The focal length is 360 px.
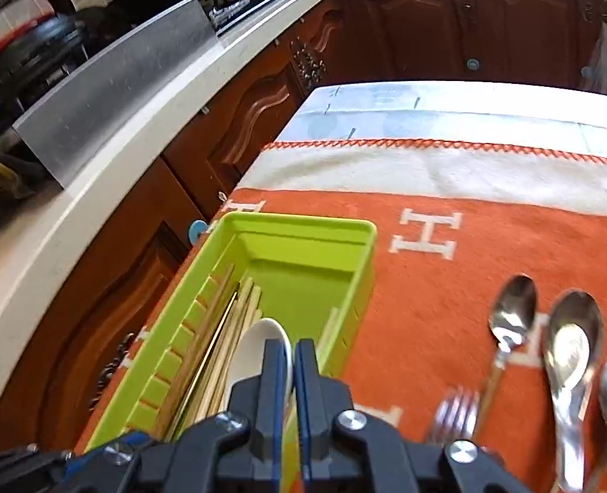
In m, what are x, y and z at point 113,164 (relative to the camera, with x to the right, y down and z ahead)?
(-0.183, -0.081, 0.305)

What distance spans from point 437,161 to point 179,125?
0.278 m

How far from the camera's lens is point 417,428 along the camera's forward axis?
16.9 centimetres

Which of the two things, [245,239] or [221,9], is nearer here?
[245,239]

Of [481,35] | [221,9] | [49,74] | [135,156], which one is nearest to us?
[135,156]

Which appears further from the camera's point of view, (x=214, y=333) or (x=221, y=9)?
(x=221, y=9)

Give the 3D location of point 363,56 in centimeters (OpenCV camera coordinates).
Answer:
(18.1, -56.4, 94.9)

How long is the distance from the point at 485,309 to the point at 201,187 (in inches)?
14.63

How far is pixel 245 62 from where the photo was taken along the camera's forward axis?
1.542 feet

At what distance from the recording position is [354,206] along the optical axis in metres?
0.292

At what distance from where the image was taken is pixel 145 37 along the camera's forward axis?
37.1 centimetres

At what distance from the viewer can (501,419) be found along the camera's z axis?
154 millimetres

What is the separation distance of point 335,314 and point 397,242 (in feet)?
0.237

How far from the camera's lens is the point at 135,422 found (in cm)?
19.6

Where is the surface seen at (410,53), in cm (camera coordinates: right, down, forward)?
(31.9, -57.0, 91.8)

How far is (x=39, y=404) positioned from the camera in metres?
0.254

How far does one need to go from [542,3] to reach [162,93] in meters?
0.955

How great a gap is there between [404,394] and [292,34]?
655 millimetres

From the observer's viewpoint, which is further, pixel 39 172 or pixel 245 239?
pixel 39 172

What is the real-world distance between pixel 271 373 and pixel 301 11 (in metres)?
0.709

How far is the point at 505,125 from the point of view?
30.2 centimetres

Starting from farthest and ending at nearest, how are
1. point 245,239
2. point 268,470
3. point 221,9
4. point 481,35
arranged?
point 481,35 > point 221,9 > point 245,239 > point 268,470

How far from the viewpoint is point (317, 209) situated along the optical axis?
0.303m
